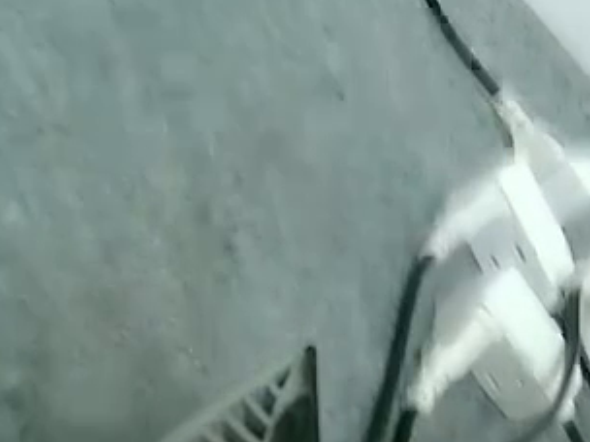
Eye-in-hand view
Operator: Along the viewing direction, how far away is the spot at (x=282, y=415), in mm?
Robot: The depth is 104 millimetres.
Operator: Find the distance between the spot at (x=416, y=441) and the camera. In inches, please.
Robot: Depth: 11 inches.
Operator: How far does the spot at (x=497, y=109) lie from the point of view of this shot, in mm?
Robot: Estimated at 382 millimetres.
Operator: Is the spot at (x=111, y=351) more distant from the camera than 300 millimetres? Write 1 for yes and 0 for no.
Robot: 0
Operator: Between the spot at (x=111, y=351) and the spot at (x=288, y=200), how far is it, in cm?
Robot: About 8 centimetres, straight-line.
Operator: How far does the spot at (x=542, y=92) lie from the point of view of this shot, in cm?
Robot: About 43 centimetres from the camera.
